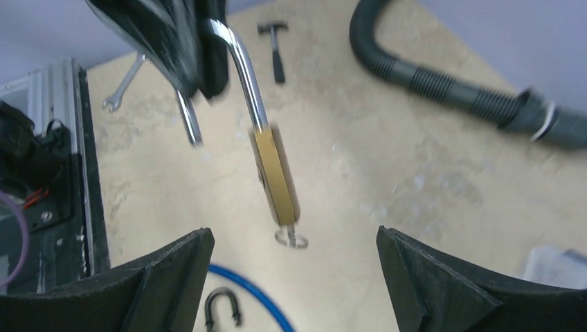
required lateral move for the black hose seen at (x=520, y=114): right
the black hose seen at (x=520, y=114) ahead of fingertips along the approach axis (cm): 27.5
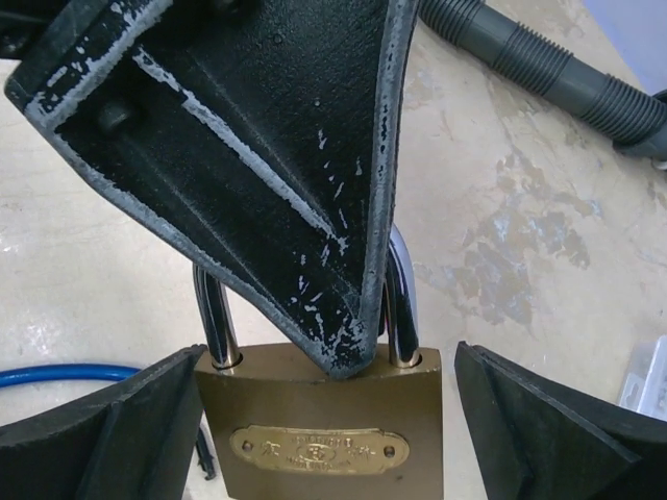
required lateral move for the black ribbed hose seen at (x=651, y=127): right
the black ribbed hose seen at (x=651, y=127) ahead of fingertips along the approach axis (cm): 29.9
